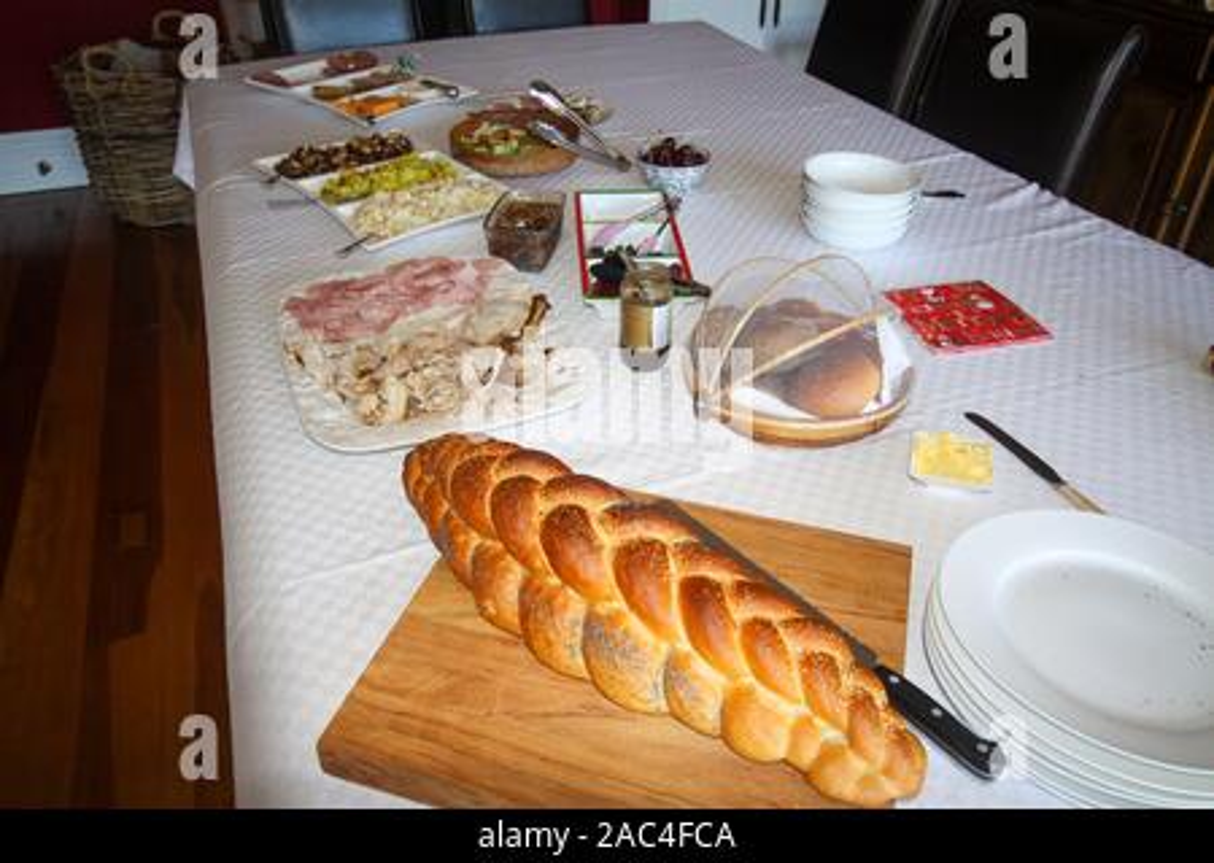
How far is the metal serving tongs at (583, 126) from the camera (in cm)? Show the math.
Edge pixels: (532, 81), (631, 169)
Actual size parallel to the image plane ≈ 26.5 cm
Size in the image = √((631 - 532)² + (169 - 81)²) = 132 px
Focal length ≈ 880 px
Distance from the camera = focal length · actual size / size in the image = 880 · 26.5 / 132 = 176.7 cm
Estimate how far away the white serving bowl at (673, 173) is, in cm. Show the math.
Edge pixels: (640, 166), (709, 166)
Actual size parallel to the image plane ≈ 12.3 cm
Size in the image = 709 - 640 = 69 px
Distance from the camera = focal length · actual size / size in the image = 880 · 12.3 / 69 = 156.9 cm
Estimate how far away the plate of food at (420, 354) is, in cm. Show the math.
Edge pixels: (294, 406), (585, 348)
Actual size parallel to the image plane ≈ 36.3 cm
Size in the image = √((585 - 294)² + (406 - 348)²) = 297 px
Distance from the camera = focal length · actual size / size in the image = 880 · 36.3 / 297 = 107.6 cm
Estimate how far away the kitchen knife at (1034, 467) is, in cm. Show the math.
Edge pixels: (970, 411), (1093, 512)
Actual size parallel to the image plane ≈ 17.7 cm
Size in the image = √((1093 - 970)² + (512 - 411)²) = 159 px
Distance from the camera = focal length · actual size / size in the image = 880 · 17.7 / 159 = 98.0 cm
